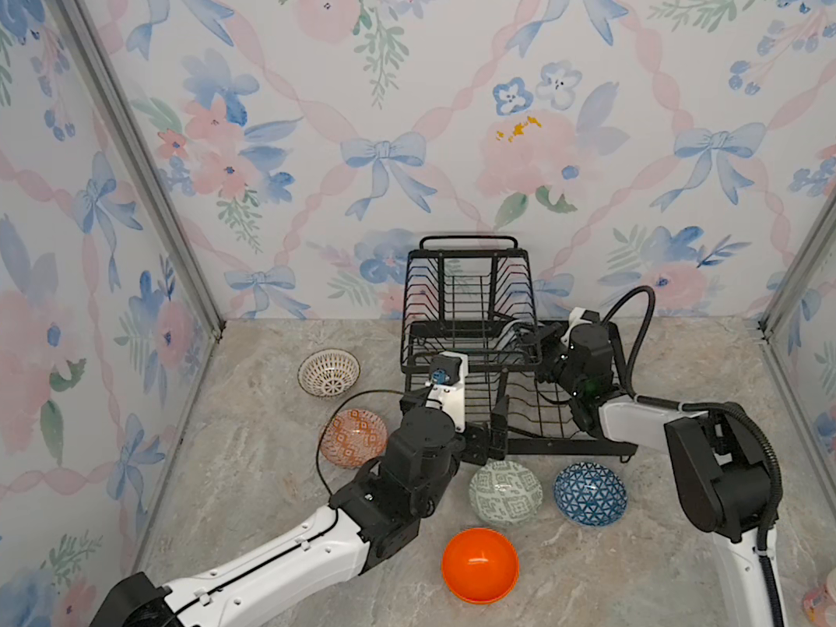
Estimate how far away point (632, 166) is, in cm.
99.4
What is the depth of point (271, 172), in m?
1.00
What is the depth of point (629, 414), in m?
0.77
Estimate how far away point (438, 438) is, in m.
0.58
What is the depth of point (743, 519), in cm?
61.9
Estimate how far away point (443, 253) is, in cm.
99.8
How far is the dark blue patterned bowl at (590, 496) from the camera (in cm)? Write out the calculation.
Edge pixels: (590, 463), (590, 528)
Actual size: about 10.5 cm
Size in pixels = 528 - 463 = 65 px
Focal length: about 580 px
Distance from the camera = focal length * actual size / size in pixels = 580 * 10.5 / 65 = 93.7 cm
